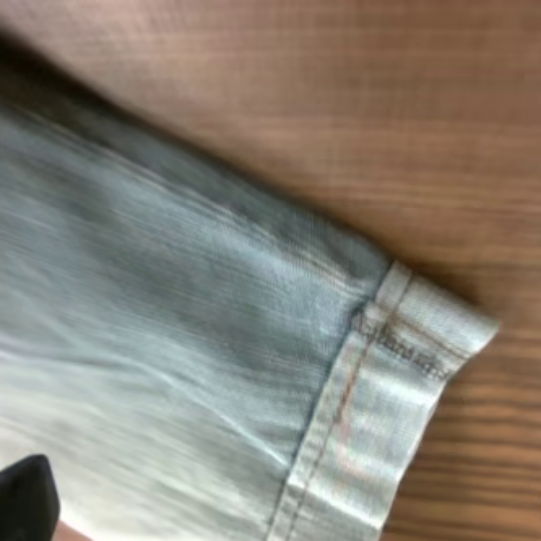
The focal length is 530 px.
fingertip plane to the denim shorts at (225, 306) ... 8 centimeters
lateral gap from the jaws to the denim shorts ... left 3 centimeters
